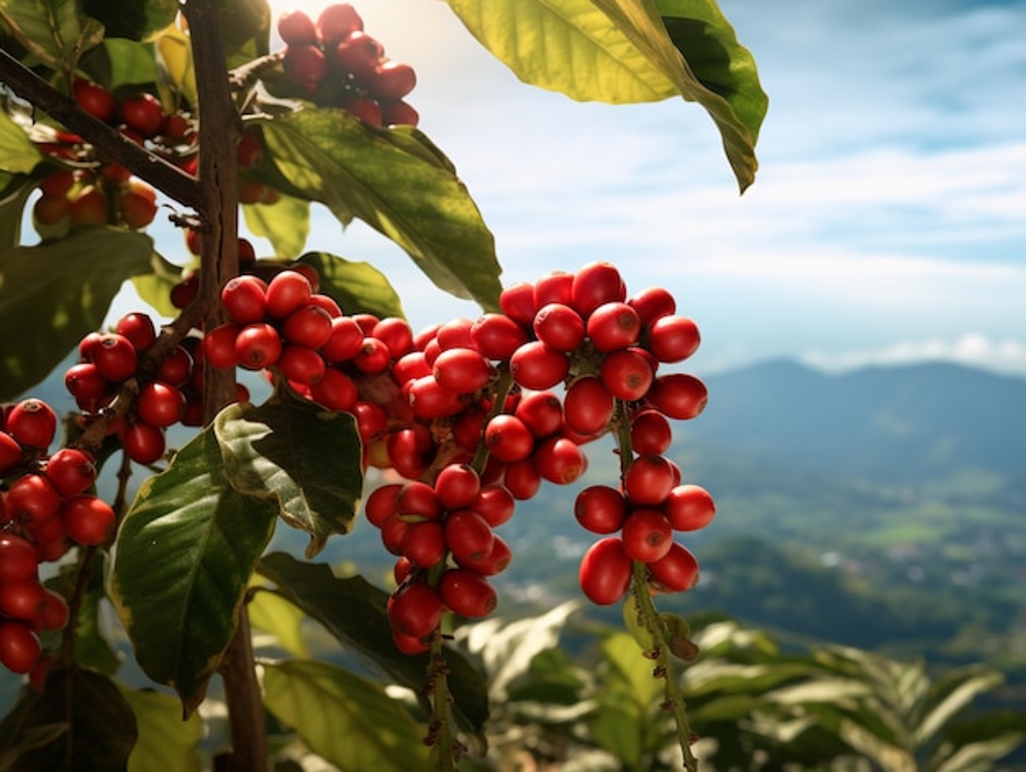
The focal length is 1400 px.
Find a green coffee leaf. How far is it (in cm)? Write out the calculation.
Location: (189, 567)
Edges: (186, 712), (208, 430)
Span in pixels = √((208 - 186)² + (712 - 430)²) = 283 px
Actual span ≈ 6.5 cm
Depth = focal length × actual span / span in pixels = 1400 × 6.5 / 283 = 32.2 cm
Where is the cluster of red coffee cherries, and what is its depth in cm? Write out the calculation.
Location: (100, 176)
Edges: (36, 230), (163, 110)
Span in pixels = √((163 - 36)² + (230 - 110)²) = 175 px
Actual span ≈ 5.4 cm
Depth = focal length × actual span / span in pixels = 1400 × 5.4 / 175 = 43.2 cm
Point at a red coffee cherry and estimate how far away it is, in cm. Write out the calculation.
Location: (605, 571)
Edges: (600, 605), (610, 536)
Span in pixels = √((610 - 600)² + (605 - 536)²) = 70 px
Actual span ≈ 1.5 cm
Depth = focal length × actual span / span in pixels = 1400 × 1.5 / 70 = 30.0 cm
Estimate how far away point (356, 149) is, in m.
0.380
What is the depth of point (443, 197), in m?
0.389
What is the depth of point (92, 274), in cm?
40.3
